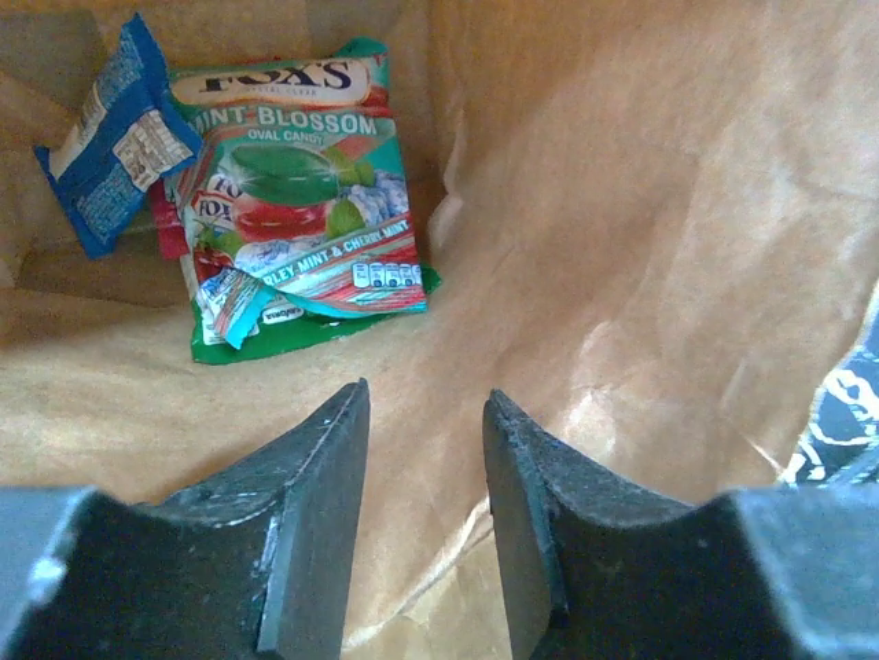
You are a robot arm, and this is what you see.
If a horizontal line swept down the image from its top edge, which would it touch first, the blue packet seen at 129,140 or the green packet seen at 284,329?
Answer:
the blue packet
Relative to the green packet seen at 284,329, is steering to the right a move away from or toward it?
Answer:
away from
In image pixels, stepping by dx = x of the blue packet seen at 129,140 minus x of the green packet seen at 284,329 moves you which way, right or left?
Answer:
left
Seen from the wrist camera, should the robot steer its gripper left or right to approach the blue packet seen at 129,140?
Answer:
left
